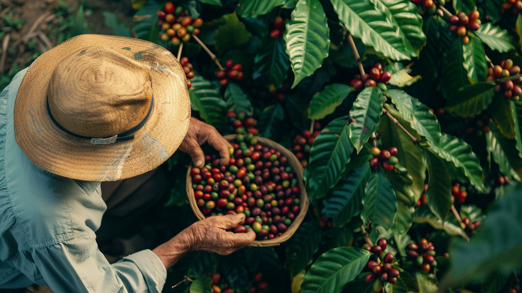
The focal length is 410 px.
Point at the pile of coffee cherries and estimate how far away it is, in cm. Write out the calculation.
Pixel: (250, 188)
Opposite edges: (192, 168), (299, 209)
Apparent size = √((299 - 192)² + (209 - 168)²) = 115 px
Physical size ≈ 28.4 cm
Distance = focal length × physical size / apparent size = 410 × 28.4 / 115 = 101.3 cm
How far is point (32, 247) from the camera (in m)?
0.73
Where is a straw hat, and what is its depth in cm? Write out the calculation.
Pixel: (102, 108)
Opposite edges: (14, 122), (188, 94)
Apparent size = √((188 - 14)² + (122 - 94)²) = 176 px
Physical size ≈ 30.7 cm
Distance = focal length × physical size / apparent size = 410 × 30.7 / 176 = 71.5 cm
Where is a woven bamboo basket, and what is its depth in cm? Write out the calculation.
Pixel: (302, 196)
Opposite edges: (186, 186), (307, 197)
Apparent size = √((307 - 186)² + (197 - 186)²) = 121 px
Physical size ≈ 29.3 cm
Distance = focal length × physical size / apparent size = 410 × 29.3 / 121 = 99.3 cm
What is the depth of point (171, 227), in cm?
111.8
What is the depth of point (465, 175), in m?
0.90
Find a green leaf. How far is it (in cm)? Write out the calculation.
Pixel: (328, 158)
Opposite edges: (311, 200), (344, 116)
Apparent size = √((344 - 311)² + (200 - 116)²) = 90 px
Physical size ≈ 20.0 cm
Distance = focal length × physical size / apparent size = 410 × 20.0 / 90 = 91.1 cm
